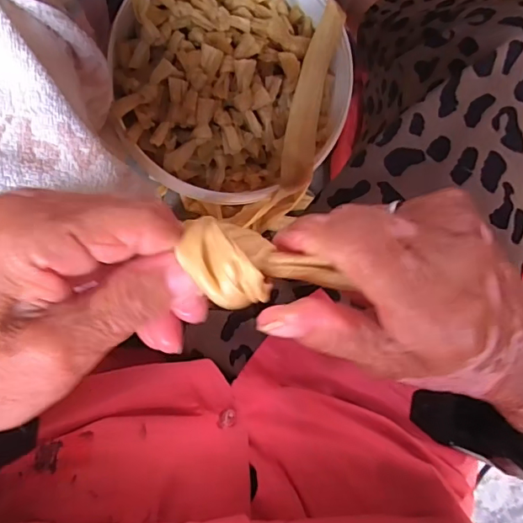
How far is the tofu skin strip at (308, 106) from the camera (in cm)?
51.8
